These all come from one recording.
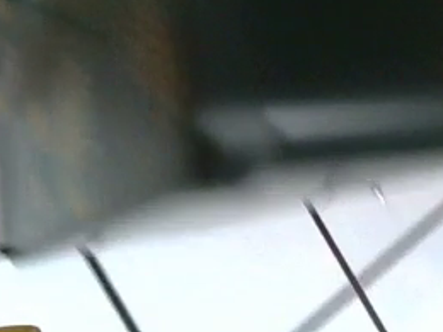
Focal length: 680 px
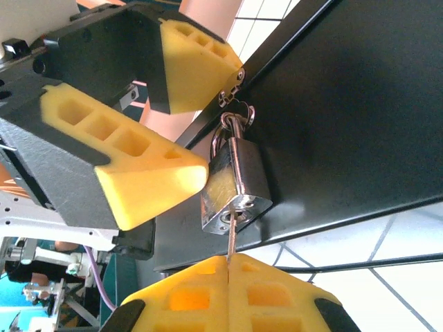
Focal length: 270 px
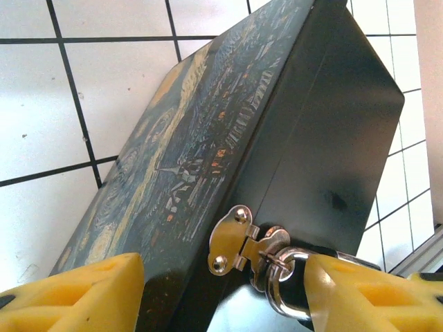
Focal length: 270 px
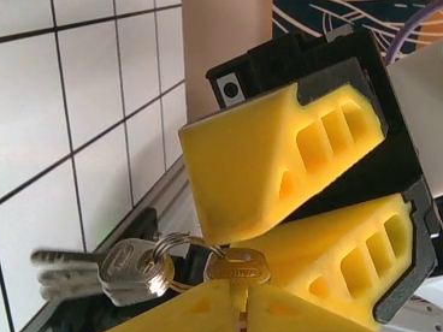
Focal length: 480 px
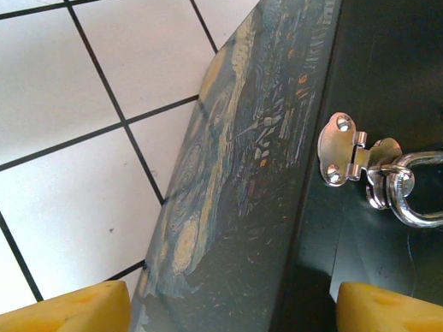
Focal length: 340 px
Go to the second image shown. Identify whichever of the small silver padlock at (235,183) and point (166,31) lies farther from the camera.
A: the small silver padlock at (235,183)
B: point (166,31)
B

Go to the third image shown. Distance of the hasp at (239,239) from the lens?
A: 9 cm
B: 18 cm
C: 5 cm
A

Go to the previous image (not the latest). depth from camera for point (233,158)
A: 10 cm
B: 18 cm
A

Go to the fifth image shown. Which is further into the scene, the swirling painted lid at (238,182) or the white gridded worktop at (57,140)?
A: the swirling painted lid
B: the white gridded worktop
B

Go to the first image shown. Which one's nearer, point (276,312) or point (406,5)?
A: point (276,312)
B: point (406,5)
B

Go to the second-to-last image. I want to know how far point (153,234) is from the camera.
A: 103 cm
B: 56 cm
B

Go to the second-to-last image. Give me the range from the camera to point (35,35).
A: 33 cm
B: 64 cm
A

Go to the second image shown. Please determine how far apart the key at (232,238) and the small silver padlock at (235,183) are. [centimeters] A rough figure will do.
2 cm

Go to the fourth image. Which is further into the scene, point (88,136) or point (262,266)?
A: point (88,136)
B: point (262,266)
A

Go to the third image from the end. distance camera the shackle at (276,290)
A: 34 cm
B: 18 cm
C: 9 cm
C

